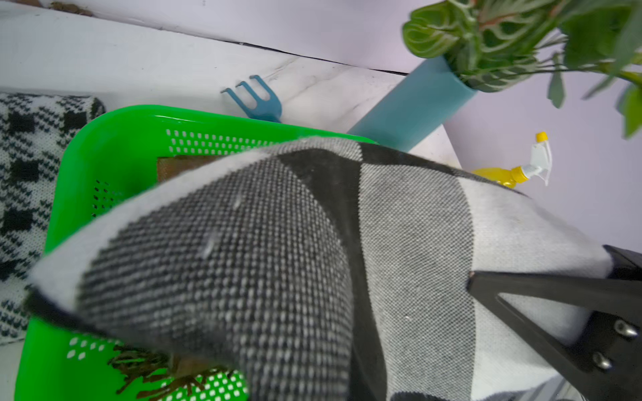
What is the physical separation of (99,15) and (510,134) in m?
0.886

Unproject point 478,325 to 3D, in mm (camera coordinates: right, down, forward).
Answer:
(113, 84, 157)

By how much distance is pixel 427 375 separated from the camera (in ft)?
0.505

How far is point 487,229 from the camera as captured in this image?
0.158 metres

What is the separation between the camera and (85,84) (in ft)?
0.953

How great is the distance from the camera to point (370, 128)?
35.8cm

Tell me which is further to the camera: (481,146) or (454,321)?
(481,146)

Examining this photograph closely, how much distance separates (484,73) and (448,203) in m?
0.157

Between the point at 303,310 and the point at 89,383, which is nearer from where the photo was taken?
the point at 303,310

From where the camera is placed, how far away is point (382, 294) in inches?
5.85

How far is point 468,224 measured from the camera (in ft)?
0.527

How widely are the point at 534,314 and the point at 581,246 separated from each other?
0.180ft

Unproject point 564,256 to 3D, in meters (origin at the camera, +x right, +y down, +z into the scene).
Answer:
(0.164, 0.037, 0.149)

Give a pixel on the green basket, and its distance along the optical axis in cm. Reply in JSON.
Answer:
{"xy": [104, 146], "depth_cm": 20.1}

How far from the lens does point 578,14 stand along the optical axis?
0.157 m

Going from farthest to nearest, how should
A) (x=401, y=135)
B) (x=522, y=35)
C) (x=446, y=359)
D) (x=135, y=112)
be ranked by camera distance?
(x=401, y=135)
(x=135, y=112)
(x=522, y=35)
(x=446, y=359)

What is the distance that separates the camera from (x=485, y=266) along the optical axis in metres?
0.157

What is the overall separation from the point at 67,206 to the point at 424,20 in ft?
1.007
